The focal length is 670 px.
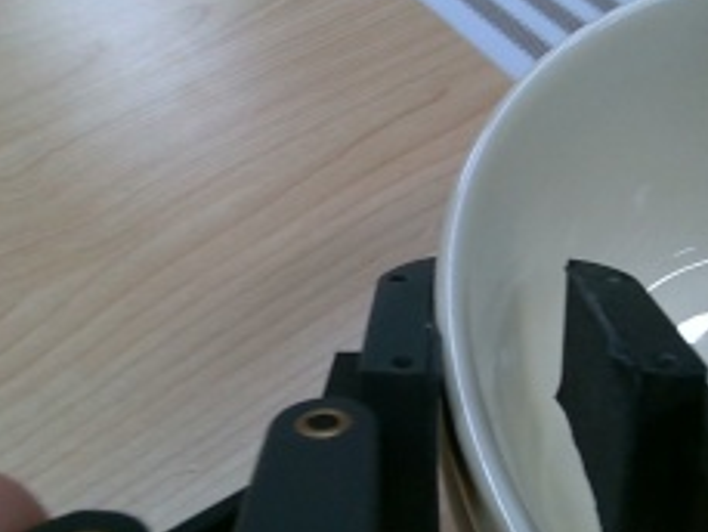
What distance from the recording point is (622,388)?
0.236 feet

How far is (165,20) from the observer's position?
0.907 ft

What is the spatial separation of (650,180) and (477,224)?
0.07m

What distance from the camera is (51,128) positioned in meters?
0.24

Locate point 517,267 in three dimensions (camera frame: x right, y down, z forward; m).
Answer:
(0.032, 0.000, 0.126)

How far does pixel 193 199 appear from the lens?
0.22 meters

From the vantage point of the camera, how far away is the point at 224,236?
0.22 meters

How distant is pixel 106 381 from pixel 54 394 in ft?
0.04

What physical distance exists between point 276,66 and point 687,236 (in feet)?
0.54

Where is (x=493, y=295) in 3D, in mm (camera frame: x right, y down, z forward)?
(25, 5, 116)

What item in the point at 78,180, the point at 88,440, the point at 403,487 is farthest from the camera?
the point at 78,180

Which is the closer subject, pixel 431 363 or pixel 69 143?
pixel 431 363

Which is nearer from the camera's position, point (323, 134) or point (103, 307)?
point (103, 307)

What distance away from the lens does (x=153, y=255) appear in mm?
213

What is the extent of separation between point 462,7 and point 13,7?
177mm

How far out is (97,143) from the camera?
0.787 ft

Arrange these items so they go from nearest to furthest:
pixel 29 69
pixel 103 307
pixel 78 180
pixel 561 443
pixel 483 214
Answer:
pixel 483 214, pixel 561 443, pixel 103 307, pixel 78 180, pixel 29 69

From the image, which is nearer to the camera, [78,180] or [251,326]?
[251,326]

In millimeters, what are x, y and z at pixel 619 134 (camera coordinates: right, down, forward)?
(56, -28, 135)

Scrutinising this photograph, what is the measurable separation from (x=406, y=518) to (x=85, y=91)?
0.22 meters

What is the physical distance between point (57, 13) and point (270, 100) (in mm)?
99

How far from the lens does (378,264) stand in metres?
0.21

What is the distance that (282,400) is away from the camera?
18.4cm
